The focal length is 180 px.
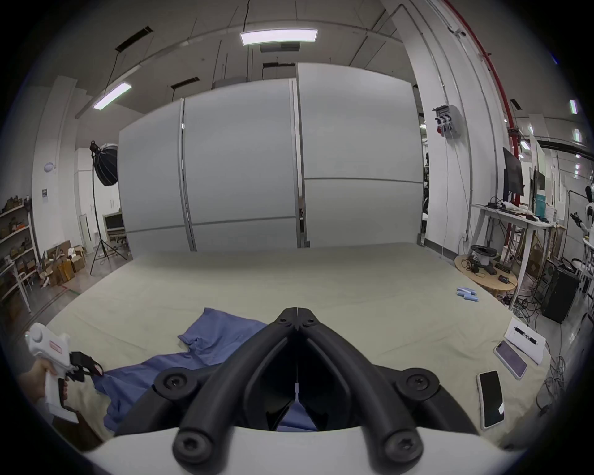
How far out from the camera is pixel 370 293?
59.0 cm

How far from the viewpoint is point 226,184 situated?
4.369 feet

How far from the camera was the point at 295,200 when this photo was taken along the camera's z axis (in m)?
1.39

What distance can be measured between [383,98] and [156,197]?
2.31 metres

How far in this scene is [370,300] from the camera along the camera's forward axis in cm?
55.2

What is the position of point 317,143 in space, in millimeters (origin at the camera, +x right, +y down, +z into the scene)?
(166, -750, 1257)

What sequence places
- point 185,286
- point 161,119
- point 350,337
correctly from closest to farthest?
point 350,337 < point 185,286 < point 161,119

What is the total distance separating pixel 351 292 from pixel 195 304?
0.58 m

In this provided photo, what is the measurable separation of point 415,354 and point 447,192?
2.14 metres

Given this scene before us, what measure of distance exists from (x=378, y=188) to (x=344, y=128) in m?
0.58

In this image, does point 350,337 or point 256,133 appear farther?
point 256,133

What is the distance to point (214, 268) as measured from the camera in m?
0.84

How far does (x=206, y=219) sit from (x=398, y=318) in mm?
1518

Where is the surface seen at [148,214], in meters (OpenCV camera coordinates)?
(-1.483, -0.233, 1.346)

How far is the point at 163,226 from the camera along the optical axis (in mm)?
1389

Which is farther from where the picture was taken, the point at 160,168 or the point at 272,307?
the point at 160,168

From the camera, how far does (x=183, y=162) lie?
1250 millimetres

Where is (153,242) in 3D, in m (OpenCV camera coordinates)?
(-1.484, 0.048, 1.428)

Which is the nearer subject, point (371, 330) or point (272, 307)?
point (371, 330)

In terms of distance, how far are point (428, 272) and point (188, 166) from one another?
73.01 inches

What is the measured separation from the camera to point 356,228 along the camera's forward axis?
4.811 ft

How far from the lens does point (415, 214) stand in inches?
57.36

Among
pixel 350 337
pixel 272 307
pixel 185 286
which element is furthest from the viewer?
pixel 185 286
